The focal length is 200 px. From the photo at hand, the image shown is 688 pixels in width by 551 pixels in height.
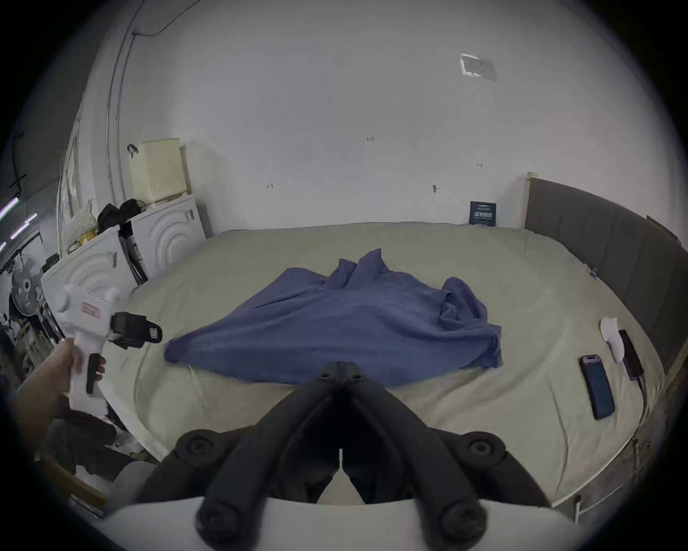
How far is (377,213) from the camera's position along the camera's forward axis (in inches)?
44.08

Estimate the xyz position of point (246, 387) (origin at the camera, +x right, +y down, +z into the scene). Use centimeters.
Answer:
(-16.2, 18.4, 28.1)

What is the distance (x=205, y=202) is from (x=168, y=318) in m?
1.23

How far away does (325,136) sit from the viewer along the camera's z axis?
0.95 metres

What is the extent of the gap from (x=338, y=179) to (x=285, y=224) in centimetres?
45.5

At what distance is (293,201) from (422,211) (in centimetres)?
76.9

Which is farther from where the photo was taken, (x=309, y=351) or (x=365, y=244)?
(x=365, y=244)

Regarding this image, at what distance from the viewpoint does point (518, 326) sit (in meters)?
0.32

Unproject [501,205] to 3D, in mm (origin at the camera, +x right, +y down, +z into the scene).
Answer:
(933, -421, 929)

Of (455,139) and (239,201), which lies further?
(239,201)

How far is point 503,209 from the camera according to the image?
93.6 cm

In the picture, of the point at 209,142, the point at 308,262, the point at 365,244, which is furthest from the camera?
the point at 209,142

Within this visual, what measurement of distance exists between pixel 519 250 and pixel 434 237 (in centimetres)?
36.9

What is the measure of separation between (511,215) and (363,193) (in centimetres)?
93.2

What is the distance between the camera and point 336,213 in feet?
3.83

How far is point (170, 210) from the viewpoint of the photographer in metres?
0.95

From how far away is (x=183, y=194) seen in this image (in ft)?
3.82

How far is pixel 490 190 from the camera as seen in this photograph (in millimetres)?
912

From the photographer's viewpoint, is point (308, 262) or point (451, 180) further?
point (451, 180)

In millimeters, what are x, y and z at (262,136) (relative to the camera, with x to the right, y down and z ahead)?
(-497, -852, 994)

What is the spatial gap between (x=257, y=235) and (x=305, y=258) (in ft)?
1.81

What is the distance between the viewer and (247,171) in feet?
3.69

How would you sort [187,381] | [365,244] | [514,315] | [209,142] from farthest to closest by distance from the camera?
[209,142] > [365,244] > [514,315] > [187,381]
